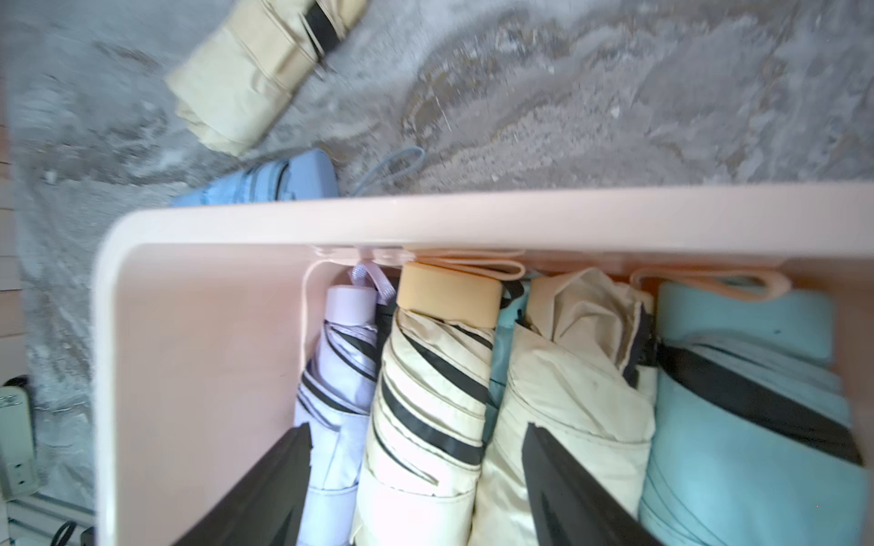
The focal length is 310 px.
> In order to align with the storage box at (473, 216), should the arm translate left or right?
right
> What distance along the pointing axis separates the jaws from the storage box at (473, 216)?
0.8 cm
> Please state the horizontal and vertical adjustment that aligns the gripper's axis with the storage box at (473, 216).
1.2 cm right / 6.6 cm up
